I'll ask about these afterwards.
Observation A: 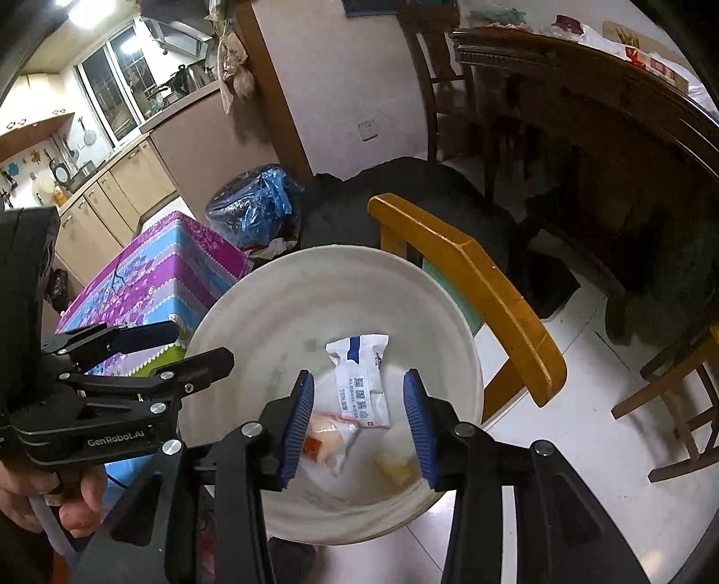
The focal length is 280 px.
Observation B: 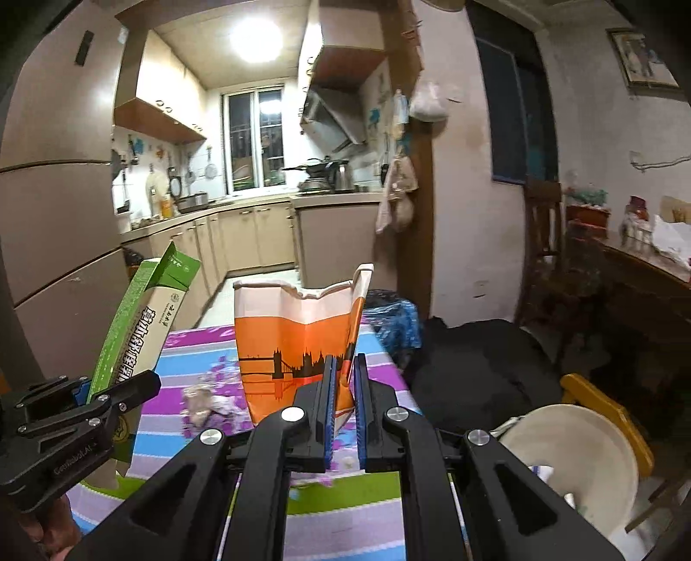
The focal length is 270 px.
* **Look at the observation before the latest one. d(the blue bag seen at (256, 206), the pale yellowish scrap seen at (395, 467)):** 925 millimetres
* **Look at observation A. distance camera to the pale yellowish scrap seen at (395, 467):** 306 millimetres
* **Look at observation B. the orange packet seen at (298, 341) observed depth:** 129 millimetres
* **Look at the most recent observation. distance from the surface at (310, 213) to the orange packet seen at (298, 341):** 1227 millimetres
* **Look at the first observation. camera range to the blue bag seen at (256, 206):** 907 millimetres
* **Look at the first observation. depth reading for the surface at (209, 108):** 863 millimetres
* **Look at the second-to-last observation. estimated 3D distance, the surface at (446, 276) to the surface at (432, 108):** 1283 millimetres
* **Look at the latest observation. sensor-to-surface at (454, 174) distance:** 1041 millimetres
